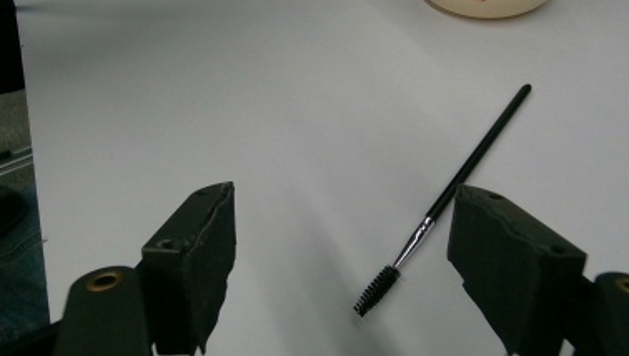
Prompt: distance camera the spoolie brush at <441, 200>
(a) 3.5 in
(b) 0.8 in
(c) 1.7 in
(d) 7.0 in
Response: d

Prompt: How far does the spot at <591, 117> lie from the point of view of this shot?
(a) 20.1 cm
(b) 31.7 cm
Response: a

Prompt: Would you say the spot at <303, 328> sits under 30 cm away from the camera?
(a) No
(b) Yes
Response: b

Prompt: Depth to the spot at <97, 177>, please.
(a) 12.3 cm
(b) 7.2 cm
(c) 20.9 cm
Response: c

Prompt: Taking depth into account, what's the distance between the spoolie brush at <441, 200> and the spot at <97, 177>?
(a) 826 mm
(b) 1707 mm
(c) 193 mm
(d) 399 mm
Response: c

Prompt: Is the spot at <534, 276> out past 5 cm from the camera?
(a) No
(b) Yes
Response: b

